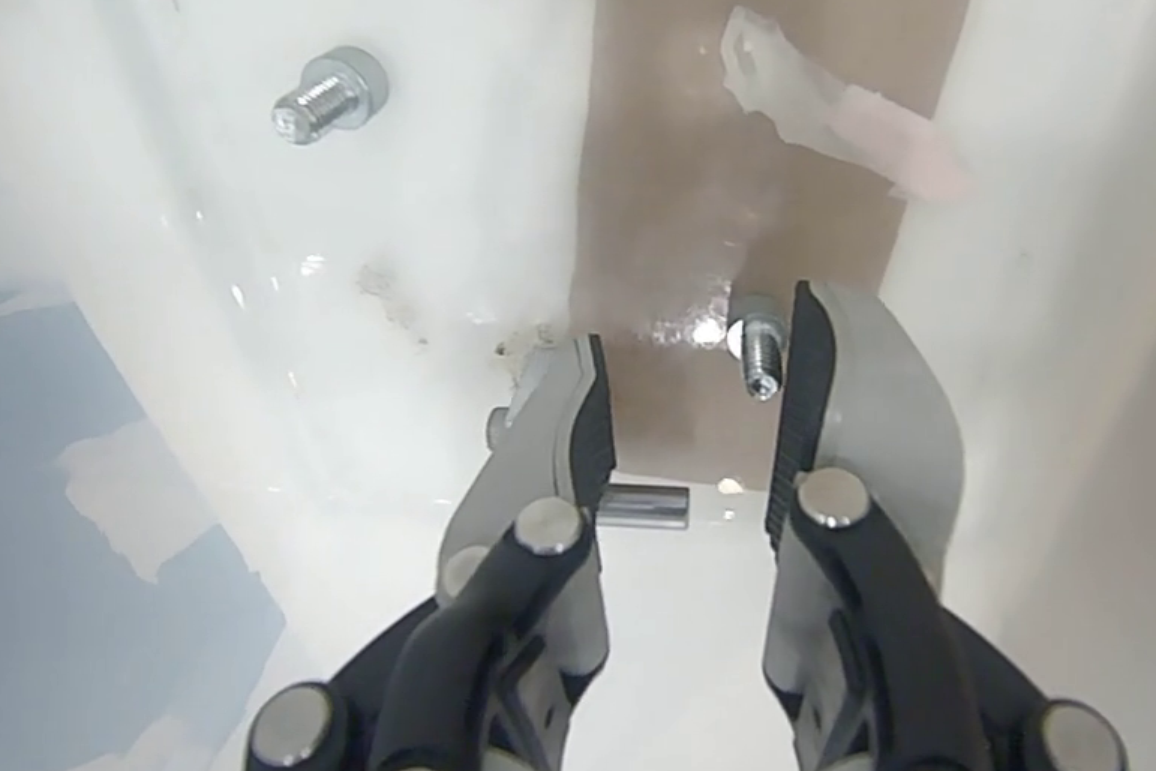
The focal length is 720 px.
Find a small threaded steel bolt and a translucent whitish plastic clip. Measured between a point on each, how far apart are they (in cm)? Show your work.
Small threaded steel bolt: at (756, 351), depth ≈ 14.0 cm
Translucent whitish plastic clip: at (834, 110), depth ≈ 12.3 cm
Difference across the image ≈ 4.3 cm
Depth difference = 14.0 − 12.3 = 1.7 cm
Total distance = √(difference across the image² + depth difference²) = √(4.3² + 1.7²) = 4.6 cm
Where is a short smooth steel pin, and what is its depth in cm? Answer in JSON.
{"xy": [646, 503], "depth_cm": 16.5}
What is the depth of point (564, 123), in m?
0.128
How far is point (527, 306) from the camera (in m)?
0.152
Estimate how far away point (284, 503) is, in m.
0.195
